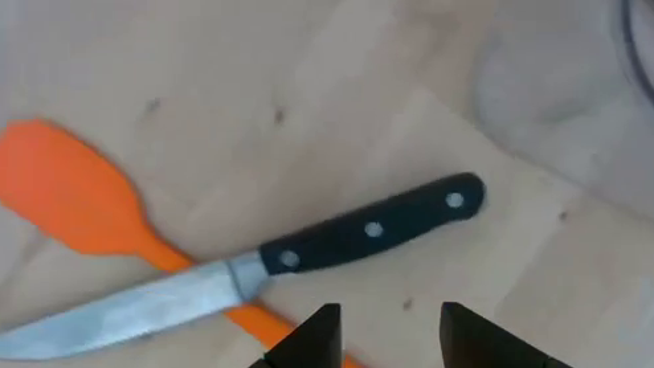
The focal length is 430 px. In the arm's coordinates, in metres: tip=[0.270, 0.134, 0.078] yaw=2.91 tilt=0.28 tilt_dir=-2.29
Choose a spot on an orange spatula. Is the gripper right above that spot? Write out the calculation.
Orange spatula: at (68, 199)
Spot straight below the gripper: (347, 267)
Error right in the image ≈ -0.114 m
Error up in the image ≈ 0.031 m
Image right, in the arm's axes = (cos(yaw), sin(yaw)) = (cos(2.91), sin(2.91)) = (-0.973, 0.230)
Image up, in the arm's axes = (-sin(yaw), cos(yaw)) = (-0.230, -0.973)
Move = error right × image right + error up × image up = -0.114 × (-0.973, 0.230) + 0.031 × (-0.230, -0.973) = (0.104, -0.056) m
Target = tip + move = (0.270, 0.134) + (0.104, -0.056) = (0.374, 0.078) m
Length of the move = √(0.104² + (-0.056)²) = 0.118 m
Lined up (within 0.02 m)? 0.118 ≥ 0.02, so no
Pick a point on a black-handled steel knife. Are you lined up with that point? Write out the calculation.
Black-handled steel knife: at (372, 232)
Spot straight below the gripper: (347, 267)
Error right in the image ≈ 0.007 m
Error up in the image ≈ 0.017 m
Image right, in the arm's axes = (cos(yaw), sin(yaw)) = (cos(2.91), sin(2.91)) = (-0.973, 0.230)
Image up, in the arm's axes = (-sin(yaw), cos(yaw)) = (-0.230, -0.973)
Move = error right × image right + error up × image up = 0.007 × (-0.973, 0.230) + 0.017 × (-0.230, -0.973) = (-0.011, -0.015) m
Target = tip + move = (0.270, 0.134) + (-0.011, -0.015) = (0.259, 0.119) m
Length of the move = √((-0.011)² + (-0.015)²) = 0.019 m
Lined up (within 0.02 m)? 0.019 < 0.02, so yes
